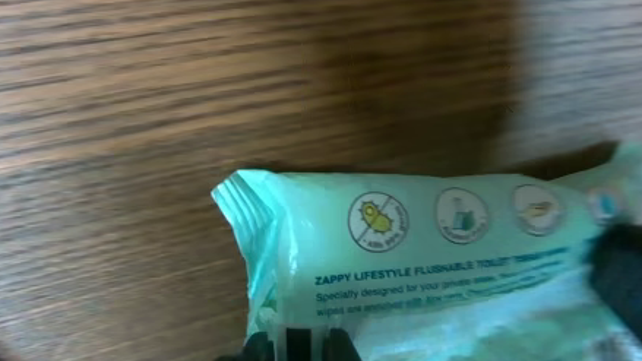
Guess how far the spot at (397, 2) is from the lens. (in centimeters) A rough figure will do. 11 cm.
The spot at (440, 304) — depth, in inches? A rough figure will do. Estimated at 4 in.
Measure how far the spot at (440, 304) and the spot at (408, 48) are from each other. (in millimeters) Roughly 59 mm in a straight line.
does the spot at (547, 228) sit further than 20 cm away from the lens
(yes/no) no
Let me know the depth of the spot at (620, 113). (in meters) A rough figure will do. Estimated at 0.14 m.
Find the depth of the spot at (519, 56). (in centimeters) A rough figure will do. 12 cm from the camera.
